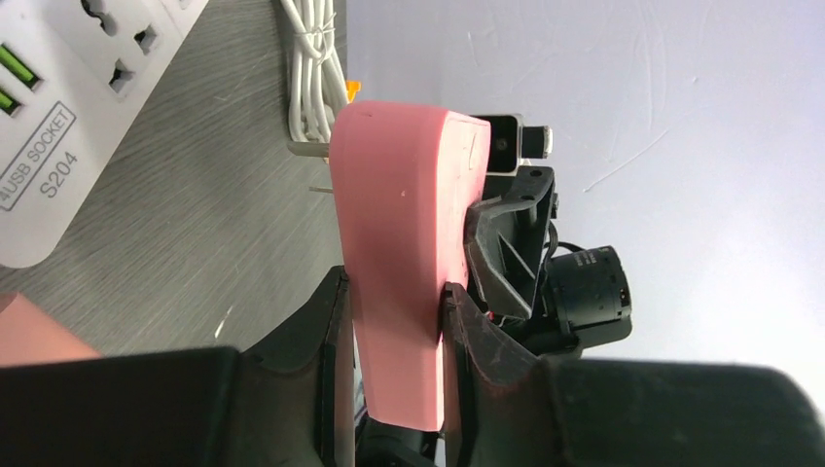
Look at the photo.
Prompt: Please say whether the white power strip lies to the right of the robot's hand.
[a] No [b] Yes
Response: [a] No

Prompt: Depth to the white power strip, please.
[a] 0.056 meters [b] 0.127 meters [c] 0.192 meters [d] 0.084 meters
Response: [b] 0.127 meters

